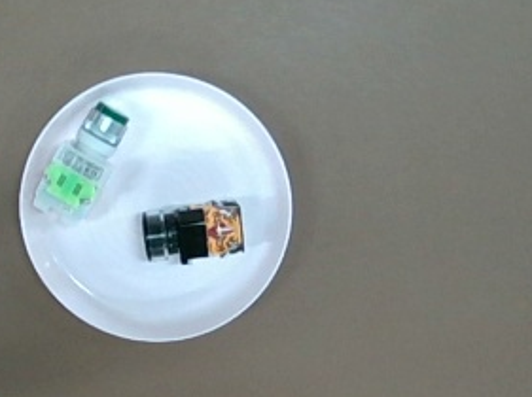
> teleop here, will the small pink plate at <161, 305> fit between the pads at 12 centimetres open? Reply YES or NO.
NO.
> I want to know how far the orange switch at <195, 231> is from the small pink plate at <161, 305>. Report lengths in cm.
Somewhere around 6.7 centimetres.
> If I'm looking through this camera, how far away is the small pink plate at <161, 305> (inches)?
20.7 inches, roughly.
